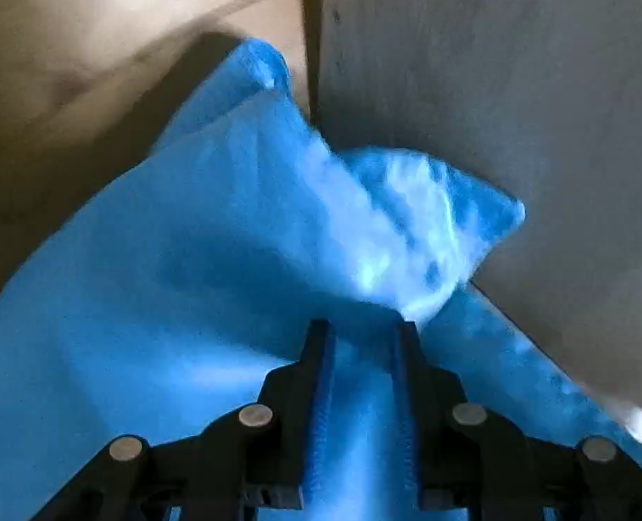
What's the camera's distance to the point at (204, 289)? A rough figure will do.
Approx. 0.12 meters.

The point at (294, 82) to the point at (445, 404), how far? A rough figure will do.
Approx. 0.20 meters.

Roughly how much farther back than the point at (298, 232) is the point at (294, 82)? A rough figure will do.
Approx. 0.11 meters.

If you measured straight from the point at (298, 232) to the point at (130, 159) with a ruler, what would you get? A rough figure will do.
Approx. 0.13 meters.

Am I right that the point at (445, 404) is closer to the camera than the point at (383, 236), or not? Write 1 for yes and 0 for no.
1

